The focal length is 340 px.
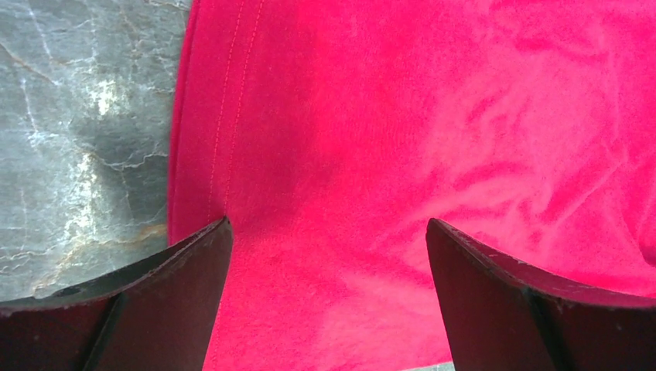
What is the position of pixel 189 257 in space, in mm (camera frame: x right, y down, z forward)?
(-45, 22, 103)

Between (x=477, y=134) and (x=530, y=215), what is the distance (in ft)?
0.284

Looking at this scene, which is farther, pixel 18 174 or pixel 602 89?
pixel 602 89

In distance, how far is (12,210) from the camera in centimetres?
11.7

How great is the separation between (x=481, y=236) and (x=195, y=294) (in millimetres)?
185

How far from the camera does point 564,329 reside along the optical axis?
61 mm

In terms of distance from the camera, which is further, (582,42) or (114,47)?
(582,42)

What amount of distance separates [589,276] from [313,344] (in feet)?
0.846

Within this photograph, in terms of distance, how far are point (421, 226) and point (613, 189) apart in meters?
0.200

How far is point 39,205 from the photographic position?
4.73 inches

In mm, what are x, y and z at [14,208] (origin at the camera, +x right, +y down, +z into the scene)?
(-113, 8, 118)

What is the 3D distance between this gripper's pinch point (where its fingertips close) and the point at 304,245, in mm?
27

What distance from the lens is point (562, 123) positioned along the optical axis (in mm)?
230

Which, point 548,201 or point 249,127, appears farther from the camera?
point 548,201

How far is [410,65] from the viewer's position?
167mm

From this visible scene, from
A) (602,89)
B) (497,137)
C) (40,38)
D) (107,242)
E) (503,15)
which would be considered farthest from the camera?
(602,89)

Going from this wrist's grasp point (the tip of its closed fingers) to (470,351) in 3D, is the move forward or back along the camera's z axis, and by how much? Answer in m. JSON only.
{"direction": "back", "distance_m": 0.048}

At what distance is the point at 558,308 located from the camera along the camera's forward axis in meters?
0.062

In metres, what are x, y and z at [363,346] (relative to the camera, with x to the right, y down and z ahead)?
(0.019, 0.100, 0.208)

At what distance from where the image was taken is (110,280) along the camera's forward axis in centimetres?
8.2

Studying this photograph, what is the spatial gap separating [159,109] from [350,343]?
0.165m

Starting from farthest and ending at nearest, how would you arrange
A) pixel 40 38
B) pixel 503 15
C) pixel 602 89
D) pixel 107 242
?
pixel 602 89 → pixel 503 15 → pixel 107 242 → pixel 40 38

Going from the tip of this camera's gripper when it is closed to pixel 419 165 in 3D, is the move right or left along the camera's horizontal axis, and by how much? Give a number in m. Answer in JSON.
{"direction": "right", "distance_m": 0.050}

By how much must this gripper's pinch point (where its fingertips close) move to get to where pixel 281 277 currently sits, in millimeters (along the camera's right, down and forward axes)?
(-24, 28, 21)

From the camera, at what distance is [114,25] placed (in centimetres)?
11.5

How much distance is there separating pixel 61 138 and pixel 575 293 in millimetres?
160

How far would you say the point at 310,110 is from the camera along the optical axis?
0.152m
